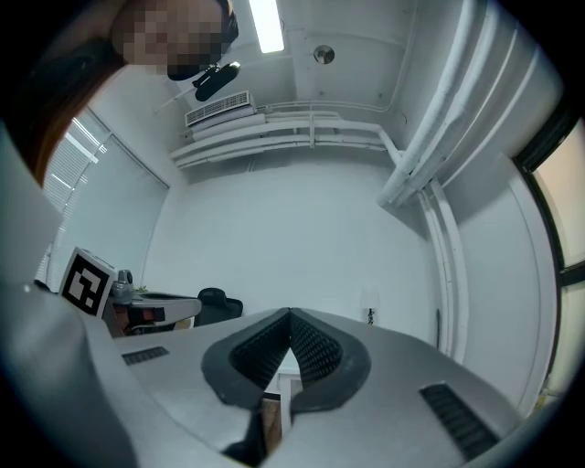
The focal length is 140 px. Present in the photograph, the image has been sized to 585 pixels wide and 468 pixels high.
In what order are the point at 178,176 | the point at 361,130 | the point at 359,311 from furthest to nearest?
the point at 178,176 → the point at 361,130 → the point at 359,311

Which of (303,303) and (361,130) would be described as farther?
(361,130)

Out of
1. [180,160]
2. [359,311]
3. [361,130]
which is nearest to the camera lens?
[359,311]

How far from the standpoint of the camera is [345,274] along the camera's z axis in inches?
45.27

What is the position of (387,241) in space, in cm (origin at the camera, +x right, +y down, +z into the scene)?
(92.5, 5.4, 120.1)

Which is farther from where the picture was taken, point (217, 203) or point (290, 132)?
point (217, 203)

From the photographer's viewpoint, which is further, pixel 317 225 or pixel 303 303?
pixel 317 225

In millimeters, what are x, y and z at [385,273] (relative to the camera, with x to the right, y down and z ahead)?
(846, 344, 1103)

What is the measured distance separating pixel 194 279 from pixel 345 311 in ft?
5.096

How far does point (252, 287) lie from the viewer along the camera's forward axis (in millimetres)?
1200

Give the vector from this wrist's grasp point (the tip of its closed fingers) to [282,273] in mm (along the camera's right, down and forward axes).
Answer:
(-82, 285, 1108)

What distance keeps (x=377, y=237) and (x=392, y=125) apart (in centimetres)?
138.4

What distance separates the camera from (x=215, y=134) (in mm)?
1291

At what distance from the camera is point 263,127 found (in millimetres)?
1239

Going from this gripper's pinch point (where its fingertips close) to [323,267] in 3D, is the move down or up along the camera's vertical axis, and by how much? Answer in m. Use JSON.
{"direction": "down", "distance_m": 0.224}

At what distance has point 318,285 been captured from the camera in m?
1.147

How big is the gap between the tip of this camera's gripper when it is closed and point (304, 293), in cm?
112.6

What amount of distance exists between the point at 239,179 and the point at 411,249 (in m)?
2.171

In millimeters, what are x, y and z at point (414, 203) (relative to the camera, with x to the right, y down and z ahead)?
(1434, -388, 1292)

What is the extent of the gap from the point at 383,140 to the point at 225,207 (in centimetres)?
189.7

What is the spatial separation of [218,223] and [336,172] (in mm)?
1531

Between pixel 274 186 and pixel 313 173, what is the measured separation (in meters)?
0.492

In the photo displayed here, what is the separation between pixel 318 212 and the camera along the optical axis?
1.386 meters

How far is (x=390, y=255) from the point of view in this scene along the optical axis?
1152 millimetres

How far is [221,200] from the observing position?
160.1 centimetres

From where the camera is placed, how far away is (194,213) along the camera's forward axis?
5.235ft

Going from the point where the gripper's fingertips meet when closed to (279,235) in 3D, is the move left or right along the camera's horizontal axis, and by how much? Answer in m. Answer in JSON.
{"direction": "left", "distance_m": 0.127}
